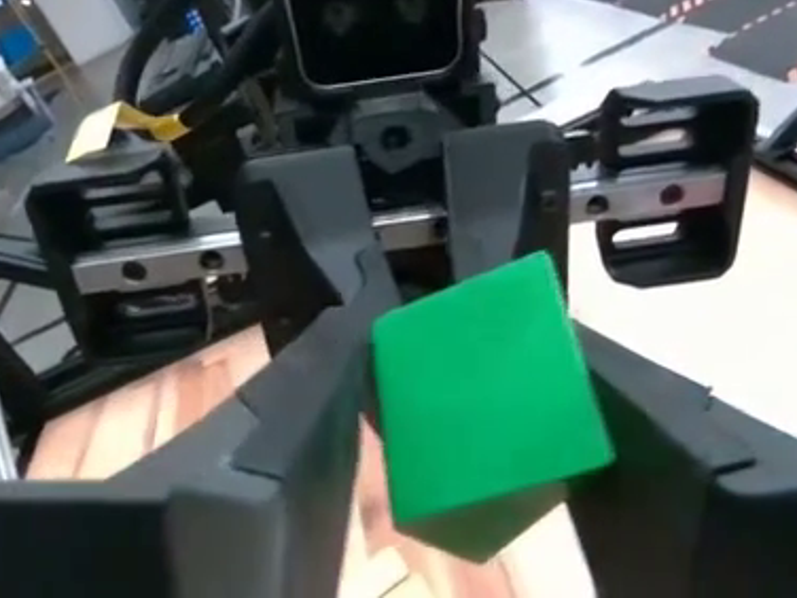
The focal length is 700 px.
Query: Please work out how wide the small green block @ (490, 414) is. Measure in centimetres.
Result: It's about 2.9 centimetres across.
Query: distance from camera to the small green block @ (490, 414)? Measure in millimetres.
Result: The camera is 90 millimetres from the small green block @ (490, 414).
